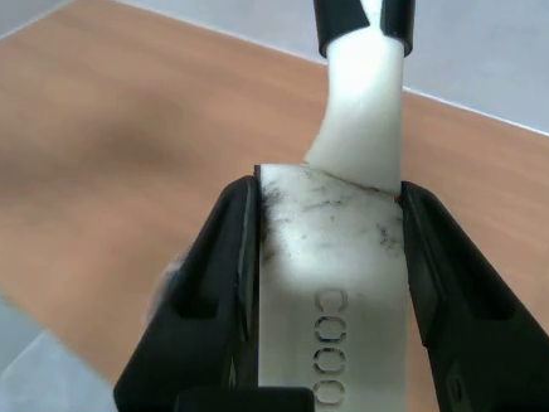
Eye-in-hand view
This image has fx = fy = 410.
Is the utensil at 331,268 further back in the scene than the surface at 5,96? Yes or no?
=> No.
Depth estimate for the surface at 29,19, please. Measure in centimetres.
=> 94.2cm.
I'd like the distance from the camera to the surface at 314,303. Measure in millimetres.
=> 116mm.
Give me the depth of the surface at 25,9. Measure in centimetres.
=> 92.8cm.
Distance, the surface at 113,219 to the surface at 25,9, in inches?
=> 25.1in.
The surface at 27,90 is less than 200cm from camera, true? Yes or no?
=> Yes.
